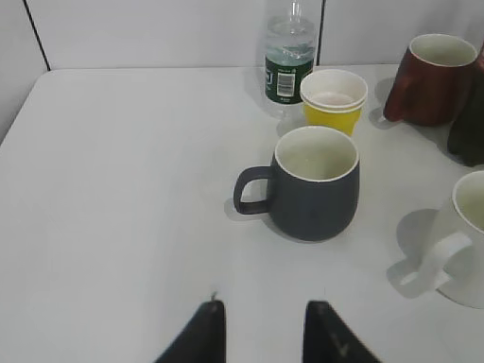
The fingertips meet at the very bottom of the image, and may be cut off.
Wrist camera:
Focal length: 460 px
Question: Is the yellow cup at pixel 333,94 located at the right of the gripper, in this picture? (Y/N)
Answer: Y

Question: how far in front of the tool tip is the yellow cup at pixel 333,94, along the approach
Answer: 438 mm

